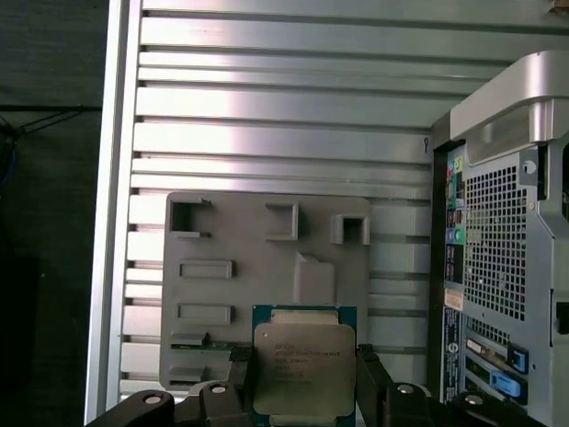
Tell me if the cpu seen at (305, 357) is farther away than the tray seen at (229, 242). Yes or no?
no
the depth at the spot at pixel (215, 13)?
40.9 cm
Tell me the distance between the spot at pixel (127, 47) and the slatted counter seen at (266, 86).
16.3 cm
